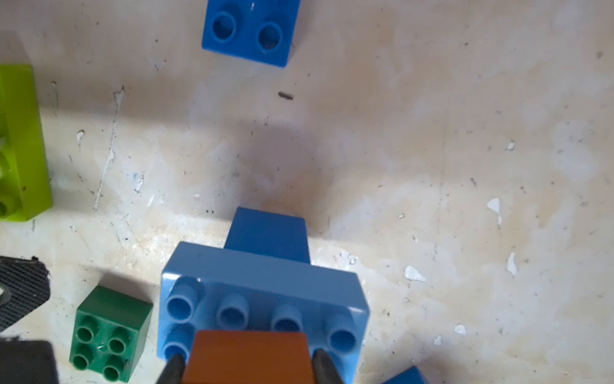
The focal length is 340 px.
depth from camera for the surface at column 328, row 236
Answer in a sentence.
From the lens, the surface at column 328, row 236 is about 16.2cm away.
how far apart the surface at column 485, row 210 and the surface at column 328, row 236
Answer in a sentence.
The estimated distance from the surface at column 328, row 236 to the surface at column 485, row 210 is 6.7cm.
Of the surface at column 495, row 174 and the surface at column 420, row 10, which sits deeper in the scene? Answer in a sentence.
Depth comparison of the surface at column 495, row 174 and the surface at column 420, row 10: the farther is the surface at column 495, row 174.
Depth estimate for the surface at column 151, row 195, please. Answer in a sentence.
The distance from the camera to the surface at column 151, row 195 is 15.0cm.
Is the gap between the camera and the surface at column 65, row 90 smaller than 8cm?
no
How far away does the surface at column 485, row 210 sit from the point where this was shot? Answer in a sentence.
The camera sees the surface at column 485, row 210 at a depth of 16.2cm.
